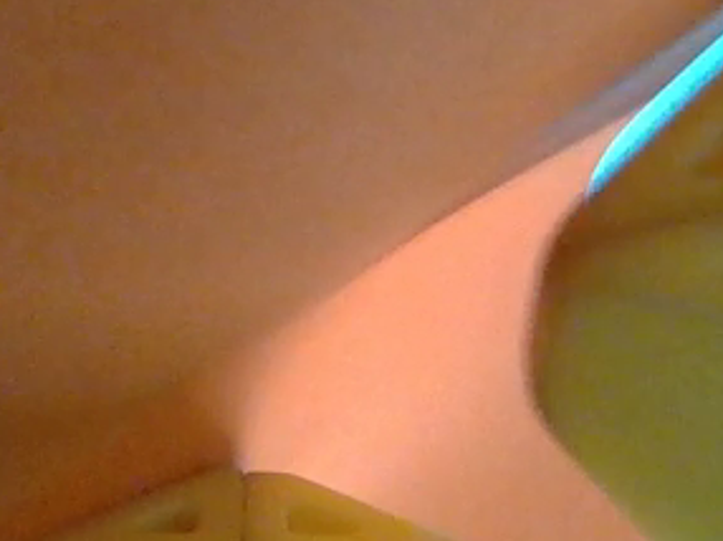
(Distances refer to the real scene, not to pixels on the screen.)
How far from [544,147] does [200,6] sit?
0.057m

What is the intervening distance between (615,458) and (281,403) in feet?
0.113

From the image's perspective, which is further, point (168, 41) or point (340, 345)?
point (340, 345)

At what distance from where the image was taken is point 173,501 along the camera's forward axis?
0.085 meters

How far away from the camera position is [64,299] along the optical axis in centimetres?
7.0

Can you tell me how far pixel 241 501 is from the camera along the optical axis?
85 millimetres

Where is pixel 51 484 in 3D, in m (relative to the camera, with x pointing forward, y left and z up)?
(0.076, 0.024, -0.016)

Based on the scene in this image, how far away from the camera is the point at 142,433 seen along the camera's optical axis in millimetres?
80

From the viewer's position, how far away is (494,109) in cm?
10.4

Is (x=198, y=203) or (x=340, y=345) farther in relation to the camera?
(x=340, y=345)

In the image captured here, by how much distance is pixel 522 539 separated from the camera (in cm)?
14.7

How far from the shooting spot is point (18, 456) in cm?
7.2

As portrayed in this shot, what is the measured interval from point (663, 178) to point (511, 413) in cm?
6.9

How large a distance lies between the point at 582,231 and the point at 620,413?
1.2cm

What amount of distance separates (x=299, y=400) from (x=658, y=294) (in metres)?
0.043

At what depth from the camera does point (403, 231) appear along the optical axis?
9.9 centimetres

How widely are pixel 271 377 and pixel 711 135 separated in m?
0.042

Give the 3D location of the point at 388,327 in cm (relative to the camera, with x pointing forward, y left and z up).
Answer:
(10.3, -0.2, -0.6)

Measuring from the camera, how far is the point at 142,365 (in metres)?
0.077

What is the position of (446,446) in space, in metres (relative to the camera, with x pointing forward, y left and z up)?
(0.122, -0.010, -0.020)
